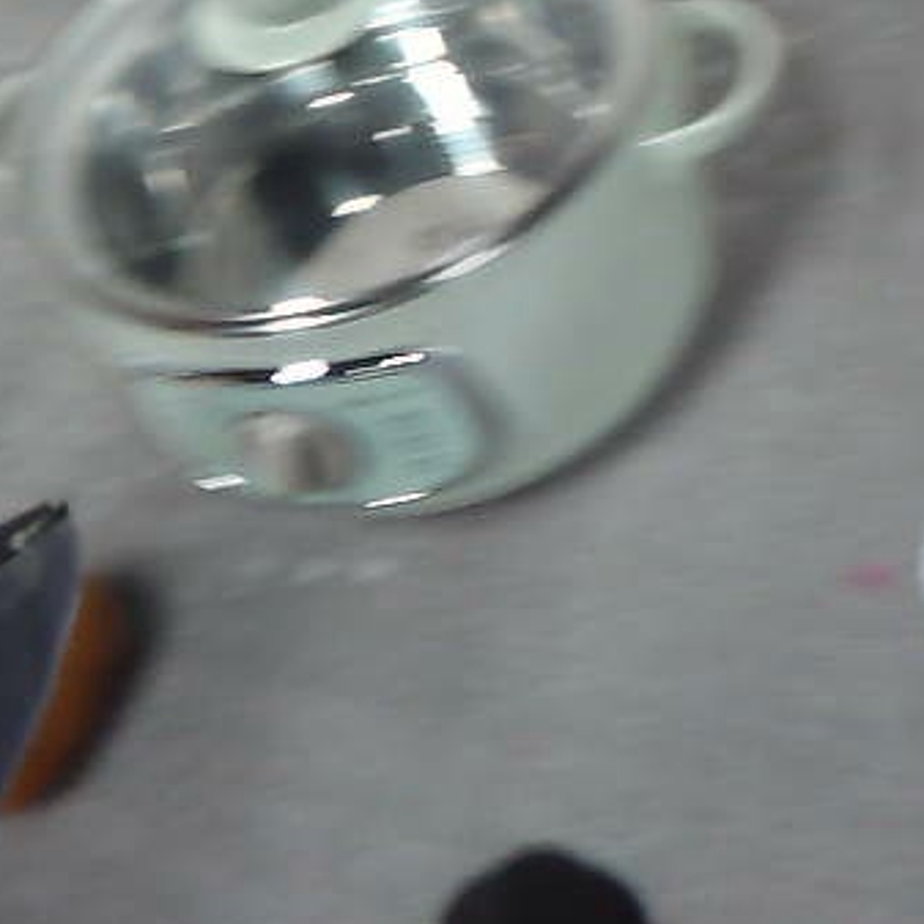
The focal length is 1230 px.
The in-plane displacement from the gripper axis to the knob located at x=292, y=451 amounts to 74 millimeters to the left and 113 millimeters down.
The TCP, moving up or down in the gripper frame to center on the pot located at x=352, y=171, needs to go 72 millimeters down.
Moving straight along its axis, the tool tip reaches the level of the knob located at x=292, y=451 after 229 millimeters.
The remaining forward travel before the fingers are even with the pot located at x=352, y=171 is 410 millimeters.
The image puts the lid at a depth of 519 millimeters.
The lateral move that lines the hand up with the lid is 86 millimeters to the left.
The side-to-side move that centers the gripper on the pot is 77 millimeters to the left.
